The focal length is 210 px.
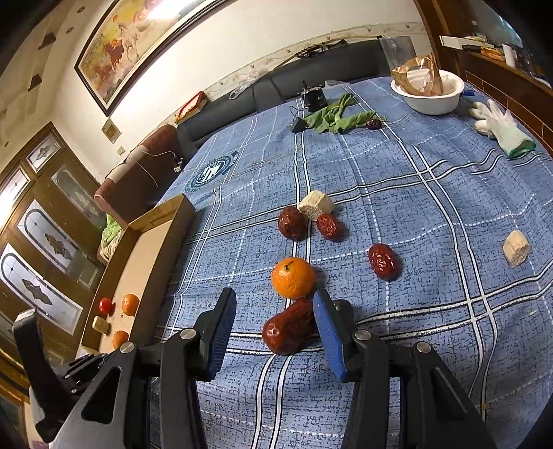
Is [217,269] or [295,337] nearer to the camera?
[295,337]

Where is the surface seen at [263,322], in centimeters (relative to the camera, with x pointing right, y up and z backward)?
(-0.9, -7.4, -17.7)

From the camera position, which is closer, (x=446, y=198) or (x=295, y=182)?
(x=446, y=198)

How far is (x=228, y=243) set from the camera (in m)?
0.271

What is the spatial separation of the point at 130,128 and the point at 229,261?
8.253 ft

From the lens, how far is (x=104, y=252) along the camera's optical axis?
6.574 ft

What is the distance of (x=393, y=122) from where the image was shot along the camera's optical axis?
281 millimetres

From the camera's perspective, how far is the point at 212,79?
1.302 metres

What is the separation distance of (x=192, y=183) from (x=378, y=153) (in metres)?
0.423

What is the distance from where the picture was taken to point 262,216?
0.275 metres

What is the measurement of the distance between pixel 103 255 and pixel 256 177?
2797 millimetres

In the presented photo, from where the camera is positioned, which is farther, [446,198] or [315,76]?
[315,76]

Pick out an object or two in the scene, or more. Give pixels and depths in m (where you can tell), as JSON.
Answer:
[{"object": "white glove", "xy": [500, 128]}, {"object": "large jujube", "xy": [288, 327], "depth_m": 0.138}, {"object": "tangerine", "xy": [293, 277], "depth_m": 0.164}, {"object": "white bowl", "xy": [428, 92]}]

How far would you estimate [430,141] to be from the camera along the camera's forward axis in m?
0.211

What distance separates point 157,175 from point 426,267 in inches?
72.94

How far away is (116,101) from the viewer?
1.466m

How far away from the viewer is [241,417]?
0.120 meters

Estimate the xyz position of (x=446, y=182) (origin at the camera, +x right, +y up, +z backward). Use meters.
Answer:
(0.189, 0.061, -0.169)
